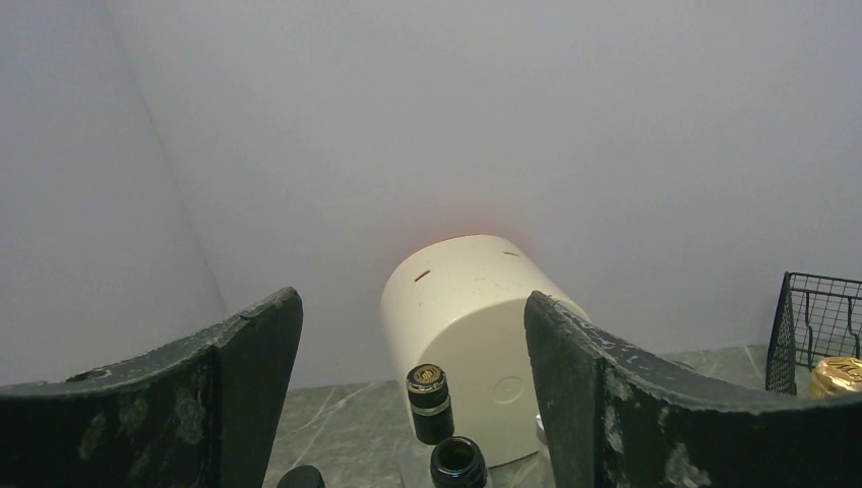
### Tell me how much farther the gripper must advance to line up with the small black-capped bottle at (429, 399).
2.7 cm

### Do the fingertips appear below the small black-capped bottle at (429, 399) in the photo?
no

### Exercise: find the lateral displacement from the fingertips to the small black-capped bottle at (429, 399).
right by 0.6 cm

